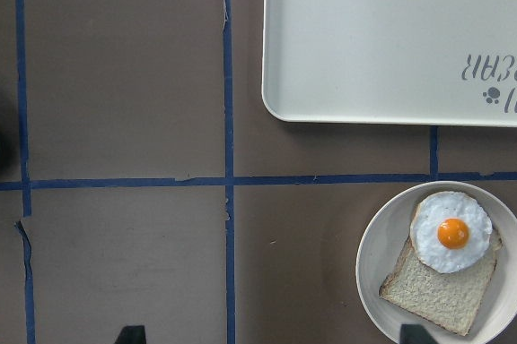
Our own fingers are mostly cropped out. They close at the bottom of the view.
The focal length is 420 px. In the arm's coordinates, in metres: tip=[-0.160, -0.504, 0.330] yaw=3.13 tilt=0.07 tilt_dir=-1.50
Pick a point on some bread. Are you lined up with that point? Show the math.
Bread: pixel (446, 299)
Spot straight below the gripper: (249, 224)
Offset right in the picture ≈ 0.226 m
Offset up in the picture ≈ -0.086 m
Picture right, in the arm's axes = (cos(yaw), sin(yaw)) = (cos(3.13), sin(3.13)) = (-1.000, 0.012)
Picture up, in the arm's axes = (-sin(yaw), cos(yaw)) = (-0.012, -1.000)
Move = offset right * picture right + offset up * picture up = 0.226 * (-1.000, 0.012) + (-0.086) * (-0.012, -1.000) = (-0.225, 0.089) m
Target = tip + move = (-0.160, -0.504) + (-0.225, 0.089) = (-0.385, -0.415) m
Length of the move = sqrt((-0.225)^2 + 0.089^2) = 0.242 m
Lined up (within 0.02 m)? 0.242 >= 0.02, so no
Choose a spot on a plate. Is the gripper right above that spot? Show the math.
Plate: pixel (387, 232)
Spot straight below the gripper: (249, 224)
Offset right in the picture ≈ 0.162 m
Offset up in the picture ≈ -0.010 m
Picture right, in the arm's axes = (cos(yaw), sin(yaw)) = (cos(3.13), sin(3.13)) = (-1.000, 0.012)
Picture up, in the arm's axes = (-sin(yaw), cos(yaw)) = (-0.012, -1.000)
Move = offset right * picture right + offset up * picture up = 0.162 * (-1.000, 0.012) + (-0.010) * (-0.012, -1.000) = (-0.162, 0.012) m
Target = tip + move = (-0.160, -0.504) + (-0.162, 0.012) = (-0.322, -0.492) m
Length of the move = sqrt((-0.162)^2 + 0.012^2) = 0.162 m
Lined up (within 0.02 m)? 0.162 >= 0.02, so no
